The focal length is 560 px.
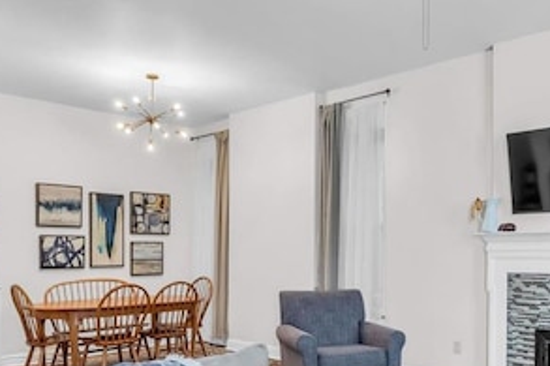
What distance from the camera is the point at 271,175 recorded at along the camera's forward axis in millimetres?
6534

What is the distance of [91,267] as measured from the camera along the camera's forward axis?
699cm

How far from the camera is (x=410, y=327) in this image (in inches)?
197

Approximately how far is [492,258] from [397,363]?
1156mm

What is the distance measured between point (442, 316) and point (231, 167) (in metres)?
3.33

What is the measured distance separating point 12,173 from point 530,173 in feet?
17.4

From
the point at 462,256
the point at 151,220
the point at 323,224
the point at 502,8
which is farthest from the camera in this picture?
the point at 151,220

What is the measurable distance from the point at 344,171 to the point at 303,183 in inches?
20.7

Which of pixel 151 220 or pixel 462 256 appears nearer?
pixel 462 256

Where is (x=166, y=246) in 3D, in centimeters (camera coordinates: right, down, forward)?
(-138, 86, 765)

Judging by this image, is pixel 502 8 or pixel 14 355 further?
pixel 14 355

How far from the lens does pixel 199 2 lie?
13.4ft

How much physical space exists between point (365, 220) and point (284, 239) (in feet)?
3.50

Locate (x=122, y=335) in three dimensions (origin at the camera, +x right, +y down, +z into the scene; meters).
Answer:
(-1.39, 1.44, 5.44)

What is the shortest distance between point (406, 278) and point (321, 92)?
2.22 meters

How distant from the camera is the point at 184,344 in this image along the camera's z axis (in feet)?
19.9

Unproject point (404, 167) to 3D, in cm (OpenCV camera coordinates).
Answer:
(123, -14, 523)

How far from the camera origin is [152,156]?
25.1 feet

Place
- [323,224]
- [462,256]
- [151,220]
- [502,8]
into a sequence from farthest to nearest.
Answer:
[151,220] → [323,224] → [462,256] → [502,8]

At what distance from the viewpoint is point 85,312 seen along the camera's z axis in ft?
17.1

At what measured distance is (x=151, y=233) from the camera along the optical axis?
24.7 ft

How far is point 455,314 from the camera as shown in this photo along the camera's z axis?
4658mm

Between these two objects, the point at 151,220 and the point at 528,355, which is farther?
the point at 151,220
